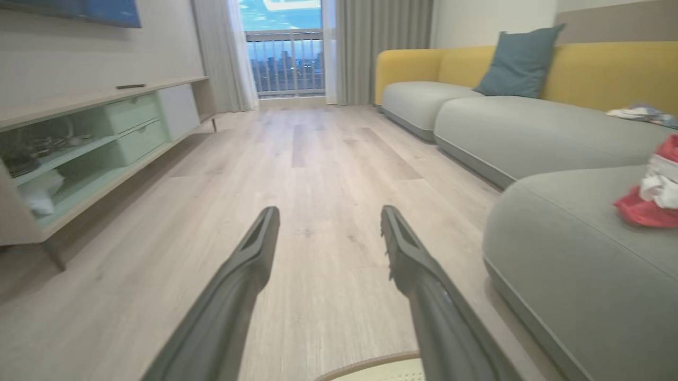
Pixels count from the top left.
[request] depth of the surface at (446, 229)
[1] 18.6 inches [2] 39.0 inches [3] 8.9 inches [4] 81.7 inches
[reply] 2
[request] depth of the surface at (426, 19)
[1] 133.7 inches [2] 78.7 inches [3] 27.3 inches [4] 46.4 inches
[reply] 1
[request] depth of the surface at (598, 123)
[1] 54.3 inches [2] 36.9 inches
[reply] 2
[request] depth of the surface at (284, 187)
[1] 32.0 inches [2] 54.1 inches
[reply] 2
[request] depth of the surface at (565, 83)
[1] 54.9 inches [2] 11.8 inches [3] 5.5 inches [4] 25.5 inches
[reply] 1
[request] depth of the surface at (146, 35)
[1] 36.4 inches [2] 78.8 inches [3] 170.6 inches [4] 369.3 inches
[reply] 2
